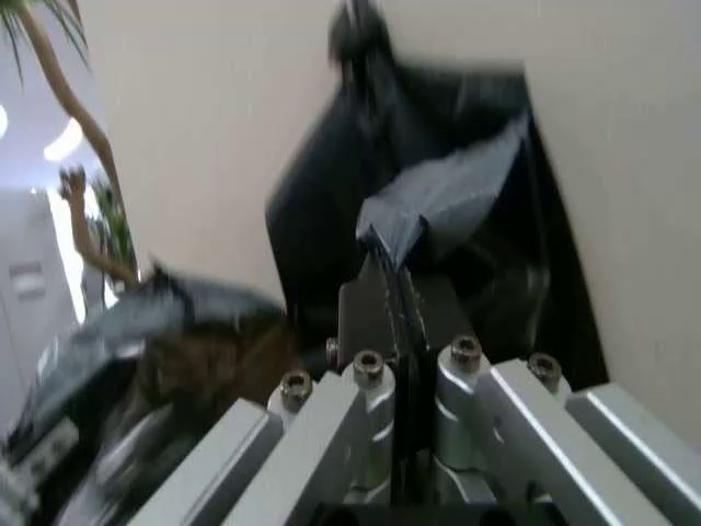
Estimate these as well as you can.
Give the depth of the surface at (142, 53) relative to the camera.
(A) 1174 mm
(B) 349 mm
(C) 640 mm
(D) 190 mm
(C)
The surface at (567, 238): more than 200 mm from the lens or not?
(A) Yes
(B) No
(A)
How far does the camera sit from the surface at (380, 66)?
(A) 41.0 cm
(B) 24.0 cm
(A)
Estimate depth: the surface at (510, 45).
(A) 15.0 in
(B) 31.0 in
(A)
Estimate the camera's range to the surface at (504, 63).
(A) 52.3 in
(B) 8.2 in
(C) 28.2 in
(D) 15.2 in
(D)
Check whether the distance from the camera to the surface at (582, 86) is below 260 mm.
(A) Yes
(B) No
(B)
